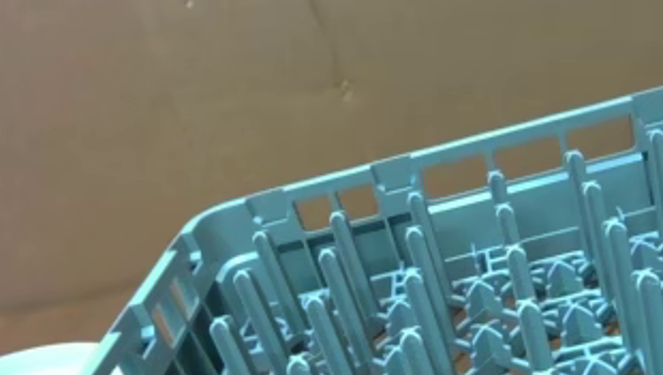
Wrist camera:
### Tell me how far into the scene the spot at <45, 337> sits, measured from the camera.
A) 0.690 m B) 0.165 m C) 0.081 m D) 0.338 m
A

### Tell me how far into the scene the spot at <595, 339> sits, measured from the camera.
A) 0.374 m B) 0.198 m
A

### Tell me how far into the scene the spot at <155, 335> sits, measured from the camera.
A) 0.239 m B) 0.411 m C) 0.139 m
B

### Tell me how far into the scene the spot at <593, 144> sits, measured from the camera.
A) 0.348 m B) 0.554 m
B

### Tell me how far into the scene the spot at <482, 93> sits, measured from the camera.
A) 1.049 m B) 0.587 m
B

